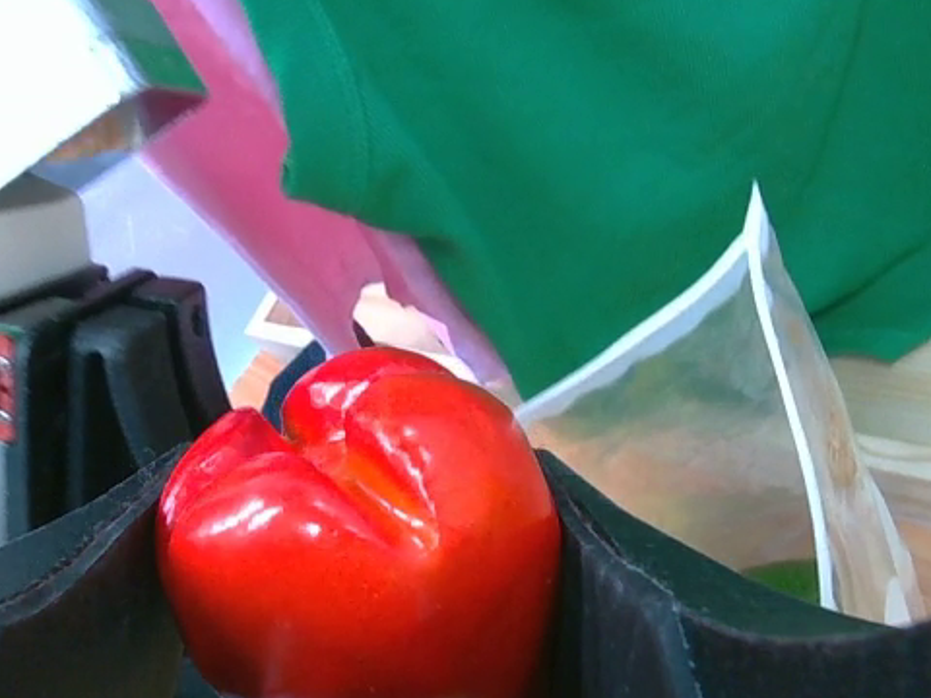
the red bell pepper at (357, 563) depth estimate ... 9.3cm.
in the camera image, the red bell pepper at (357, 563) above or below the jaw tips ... Below.
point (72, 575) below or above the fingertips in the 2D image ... Below.
